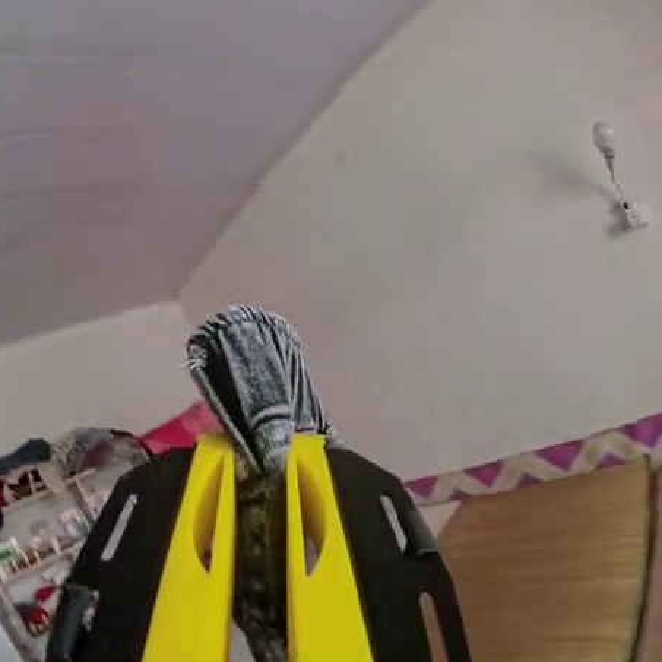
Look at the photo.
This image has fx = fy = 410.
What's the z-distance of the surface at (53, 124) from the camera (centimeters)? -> about 120.0 cm
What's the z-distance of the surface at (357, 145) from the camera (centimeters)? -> about 203.8 cm
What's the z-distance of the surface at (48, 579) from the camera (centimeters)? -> about 172.3 cm
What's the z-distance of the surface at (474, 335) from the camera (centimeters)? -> about 189.2 cm
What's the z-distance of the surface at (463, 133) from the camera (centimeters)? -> about 171.6 cm
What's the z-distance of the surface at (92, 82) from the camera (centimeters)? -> about 116.1 cm
